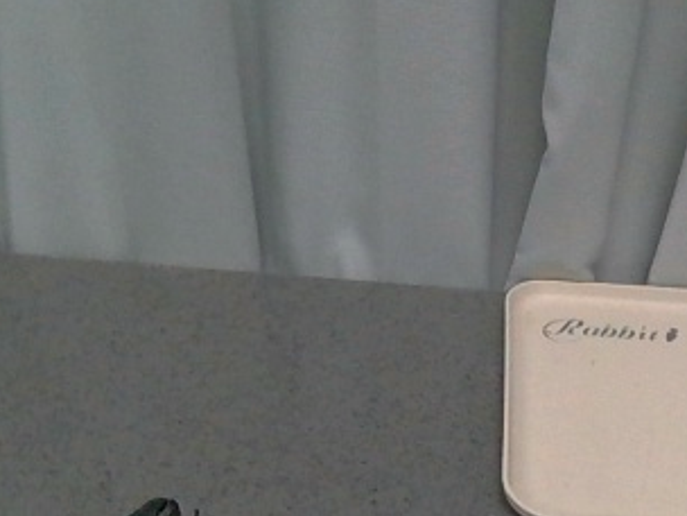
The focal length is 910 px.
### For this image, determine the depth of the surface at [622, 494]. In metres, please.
I'd estimate 0.486 m.

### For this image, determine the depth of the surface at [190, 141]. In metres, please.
I'd estimate 0.697 m.

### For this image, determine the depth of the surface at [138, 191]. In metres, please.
I'd estimate 0.723 m.

